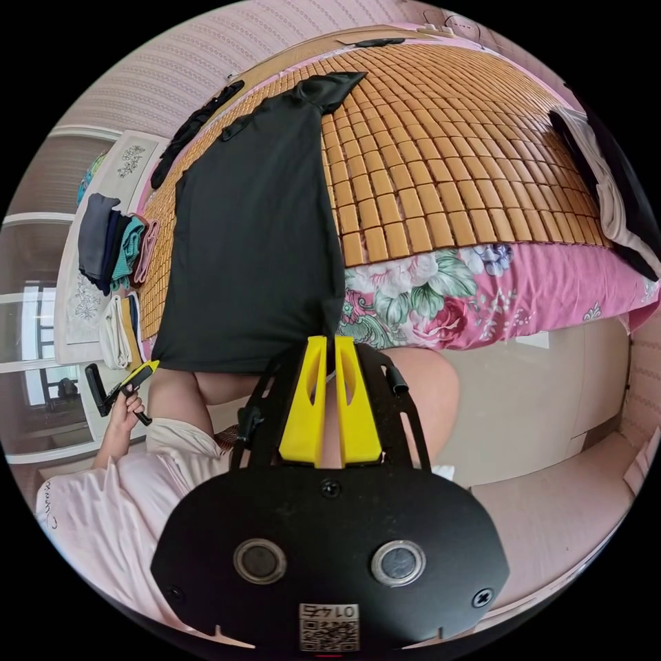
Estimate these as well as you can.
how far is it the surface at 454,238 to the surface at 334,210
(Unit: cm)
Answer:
15.1
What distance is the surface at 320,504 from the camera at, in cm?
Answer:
4.0
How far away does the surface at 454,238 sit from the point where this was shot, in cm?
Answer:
17.0
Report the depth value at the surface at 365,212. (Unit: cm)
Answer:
20.5
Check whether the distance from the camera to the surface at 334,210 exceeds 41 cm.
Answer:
No.
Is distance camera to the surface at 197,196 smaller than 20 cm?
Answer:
No.
